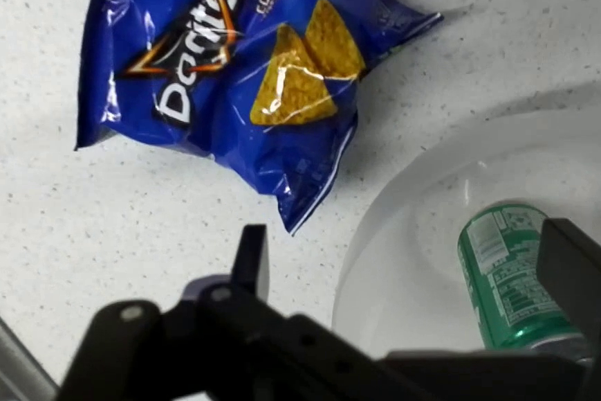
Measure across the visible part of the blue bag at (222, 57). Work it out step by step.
Real span ≈ 13.1 cm
Endpoints: (90, 5), (355, 110)
Apparent span = √((355 − 90)² + (110 − 5)²) = 285 px
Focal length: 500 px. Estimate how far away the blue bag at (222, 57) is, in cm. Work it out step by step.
Distance = focal length × real span / apparent span = 500 × 13.1 / 285 = 23.0 cm
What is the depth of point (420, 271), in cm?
32.4
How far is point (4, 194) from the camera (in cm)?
32.0
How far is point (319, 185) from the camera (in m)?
0.254
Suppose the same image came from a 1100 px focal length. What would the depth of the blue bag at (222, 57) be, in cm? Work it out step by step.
Distance = focal length × real span / apparent span = 1100 × 13.1 / 285 = 50.6 cm
